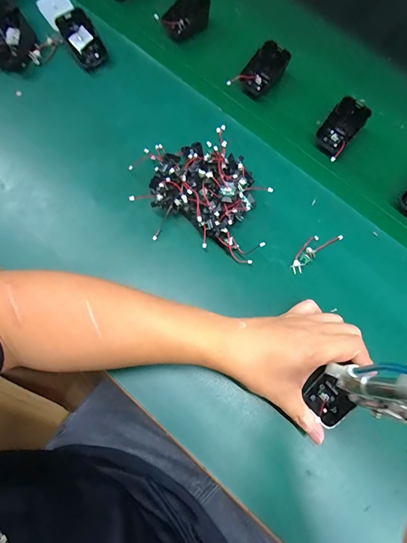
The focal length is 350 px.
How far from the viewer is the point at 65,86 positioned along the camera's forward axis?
50.6cm

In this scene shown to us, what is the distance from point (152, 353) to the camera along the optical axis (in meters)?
0.332

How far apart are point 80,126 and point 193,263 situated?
0.855ft

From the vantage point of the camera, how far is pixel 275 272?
0.417 metres

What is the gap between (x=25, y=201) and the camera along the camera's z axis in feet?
1.430

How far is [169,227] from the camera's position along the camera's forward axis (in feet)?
1.421

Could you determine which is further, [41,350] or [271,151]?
[271,151]

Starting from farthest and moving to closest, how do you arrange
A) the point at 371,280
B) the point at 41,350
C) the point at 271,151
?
the point at 271,151 > the point at 371,280 > the point at 41,350

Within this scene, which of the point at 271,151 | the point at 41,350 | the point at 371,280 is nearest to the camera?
the point at 41,350

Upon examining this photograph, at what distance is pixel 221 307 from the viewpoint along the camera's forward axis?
41.0cm

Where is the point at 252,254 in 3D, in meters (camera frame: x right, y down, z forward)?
(0.059, -0.019, 0.415)

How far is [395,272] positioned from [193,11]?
1.499ft

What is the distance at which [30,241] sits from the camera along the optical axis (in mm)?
430

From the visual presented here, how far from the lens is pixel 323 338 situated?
0.324 meters

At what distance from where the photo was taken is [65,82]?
19.91 inches

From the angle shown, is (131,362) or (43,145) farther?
(43,145)

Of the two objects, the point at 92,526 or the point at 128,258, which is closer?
the point at 92,526

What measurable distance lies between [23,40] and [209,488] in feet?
2.187

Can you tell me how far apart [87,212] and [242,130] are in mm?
230

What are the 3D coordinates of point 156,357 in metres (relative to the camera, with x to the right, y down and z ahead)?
(-0.046, 0.084, 0.337)

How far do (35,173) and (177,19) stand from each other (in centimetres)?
30.6

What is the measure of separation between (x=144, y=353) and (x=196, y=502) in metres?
0.279

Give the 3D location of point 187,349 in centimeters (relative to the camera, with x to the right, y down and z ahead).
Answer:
(-1.5, 7.4, 32.9)
